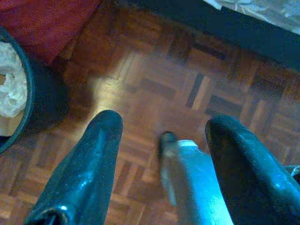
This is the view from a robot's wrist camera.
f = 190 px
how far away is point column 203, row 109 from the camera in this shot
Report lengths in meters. 0.654 meters
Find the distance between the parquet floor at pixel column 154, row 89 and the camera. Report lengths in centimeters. 64.5 centimeters
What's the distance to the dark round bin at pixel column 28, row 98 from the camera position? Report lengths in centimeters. 37.2 centimeters
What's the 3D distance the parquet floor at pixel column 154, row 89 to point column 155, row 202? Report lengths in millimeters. 393 millimeters
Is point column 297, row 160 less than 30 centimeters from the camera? no
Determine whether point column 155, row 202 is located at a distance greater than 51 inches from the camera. no
